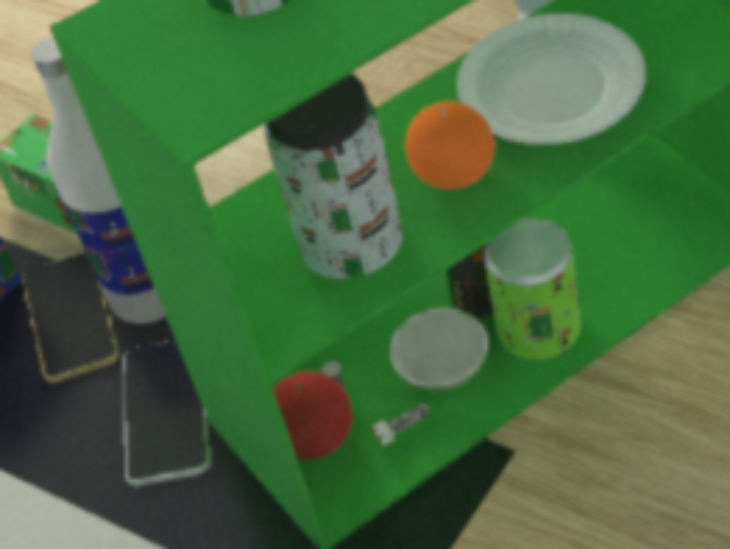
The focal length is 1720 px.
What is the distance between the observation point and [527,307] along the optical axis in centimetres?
144.1

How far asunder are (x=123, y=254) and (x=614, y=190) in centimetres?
45.5

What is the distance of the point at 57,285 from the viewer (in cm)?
164.8

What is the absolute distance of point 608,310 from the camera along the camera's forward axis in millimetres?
1522

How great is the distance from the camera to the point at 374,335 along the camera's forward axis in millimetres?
1548

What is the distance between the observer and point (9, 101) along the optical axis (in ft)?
6.046

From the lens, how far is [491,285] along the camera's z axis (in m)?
1.453

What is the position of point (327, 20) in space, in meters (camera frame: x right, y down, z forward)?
(-0.024, -0.167, 1.143)

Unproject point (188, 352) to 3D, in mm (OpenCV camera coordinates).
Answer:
(-143, 63, 1421)

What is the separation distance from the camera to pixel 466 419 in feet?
4.825

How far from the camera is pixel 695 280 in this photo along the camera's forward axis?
152.8 cm

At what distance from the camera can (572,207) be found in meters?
1.610

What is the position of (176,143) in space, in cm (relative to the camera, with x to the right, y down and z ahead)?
(-11.6, -8.1, 108.9)
